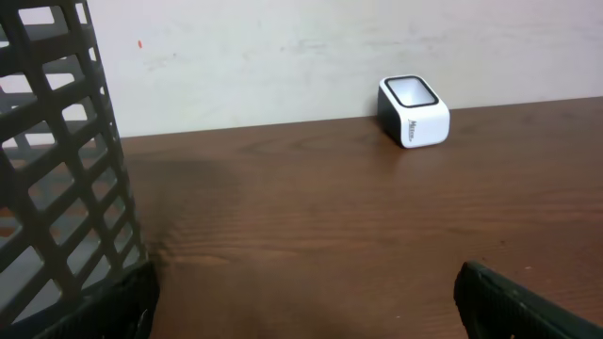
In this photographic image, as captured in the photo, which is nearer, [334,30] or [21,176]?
[21,176]

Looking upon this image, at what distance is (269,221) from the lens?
36.1 centimetres

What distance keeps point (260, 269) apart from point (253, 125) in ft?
1.184

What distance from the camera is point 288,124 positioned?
1.974 ft

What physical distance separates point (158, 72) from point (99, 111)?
403 mm

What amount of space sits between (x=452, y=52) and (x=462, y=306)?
1.970 feet

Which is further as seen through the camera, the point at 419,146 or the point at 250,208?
the point at 419,146

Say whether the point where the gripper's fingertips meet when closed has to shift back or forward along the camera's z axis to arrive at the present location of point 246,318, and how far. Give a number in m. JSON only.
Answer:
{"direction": "forward", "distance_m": 0.162}

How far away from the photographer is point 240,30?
20.41 inches

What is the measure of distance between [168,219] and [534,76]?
72.9 centimetres

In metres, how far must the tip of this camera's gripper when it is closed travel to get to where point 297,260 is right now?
0.223

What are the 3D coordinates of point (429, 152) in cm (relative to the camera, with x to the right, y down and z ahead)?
(20.1, -2.9, 48.8)

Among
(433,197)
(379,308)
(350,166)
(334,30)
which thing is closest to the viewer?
(379,308)

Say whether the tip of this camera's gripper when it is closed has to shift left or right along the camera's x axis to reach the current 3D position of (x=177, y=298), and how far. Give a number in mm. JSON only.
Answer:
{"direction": "left", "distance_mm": 114}

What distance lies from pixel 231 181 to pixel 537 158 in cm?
46.0

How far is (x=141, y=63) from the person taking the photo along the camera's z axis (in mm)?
528

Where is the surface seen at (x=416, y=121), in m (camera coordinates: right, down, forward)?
(0.177, -0.077, 0.477)

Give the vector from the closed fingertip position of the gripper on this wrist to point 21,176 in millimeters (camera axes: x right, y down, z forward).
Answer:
(-127, -31, 42)

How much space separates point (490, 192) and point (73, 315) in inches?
17.27

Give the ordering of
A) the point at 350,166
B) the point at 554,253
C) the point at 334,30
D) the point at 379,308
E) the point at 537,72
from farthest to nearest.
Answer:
the point at 537,72, the point at 334,30, the point at 350,166, the point at 554,253, the point at 379,308

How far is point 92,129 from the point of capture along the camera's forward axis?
7.08 inches

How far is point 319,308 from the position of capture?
0.862 ft

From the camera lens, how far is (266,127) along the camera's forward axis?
0.593 m

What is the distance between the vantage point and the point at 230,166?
1.556 feet

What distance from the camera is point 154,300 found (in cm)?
9.6

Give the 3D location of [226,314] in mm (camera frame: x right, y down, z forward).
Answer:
(-66, 124, 261)
